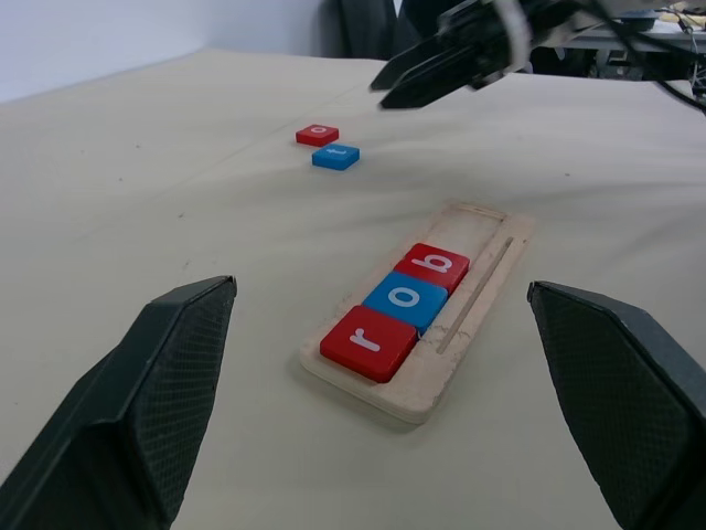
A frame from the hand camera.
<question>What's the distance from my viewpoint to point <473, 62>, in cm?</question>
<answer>27.2 cm.</answer>
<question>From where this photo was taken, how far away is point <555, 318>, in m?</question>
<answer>0.092 m.</answer>
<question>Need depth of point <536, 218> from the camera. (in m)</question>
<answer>0.290 m.</answer>
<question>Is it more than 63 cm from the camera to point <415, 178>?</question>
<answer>Nope.</answer>
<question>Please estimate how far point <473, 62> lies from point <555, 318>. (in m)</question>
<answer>0.231 m.</answer>
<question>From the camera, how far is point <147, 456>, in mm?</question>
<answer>60 mm.</answer>
